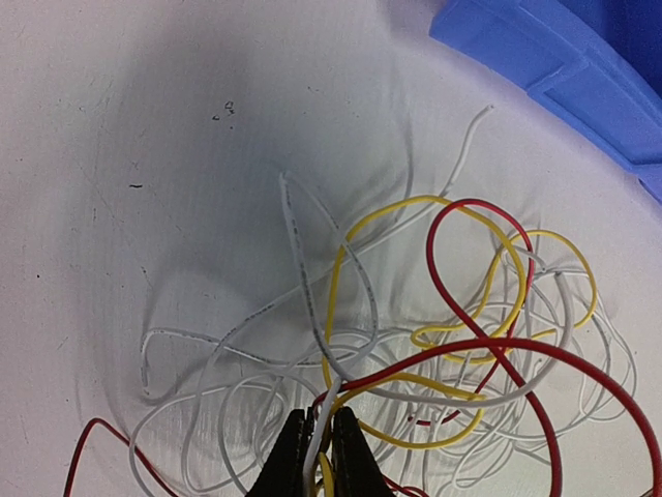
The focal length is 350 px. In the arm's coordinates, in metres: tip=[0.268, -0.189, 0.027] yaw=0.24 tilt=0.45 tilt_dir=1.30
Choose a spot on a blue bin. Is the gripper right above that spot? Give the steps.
Blue bin: at (584, 57)
Where the gripper would land: (303, 386)
Offset right in the picture ≈ 0.071 m
Offset up in the picture ≈ 0.107 m
Picture right, in the arm's axes = (cos(yaw), sin(yaw)) = (cos(0.24), sin(0.24)) = (0.971, 0.238)
Picture up, in the arm's axes = (-sin(yaw), cos(yaw)) = (-0.238, 0.971)
Move = offset right × picture right + offset up × picture up = 0.071 × (0.971, 0.238) + 0.107 × (-0.238, 0.971) = (0.043, 0.121) m
Target = tip + move = (0.268, -0.189) + (0.043, 0.121) = (0.311, -0.068) m
Distance to move = √(0.043² + 0.121²) = 0.128 m
Lined up (within 0.02 m)? 0.128 ≥ 0.02, so no
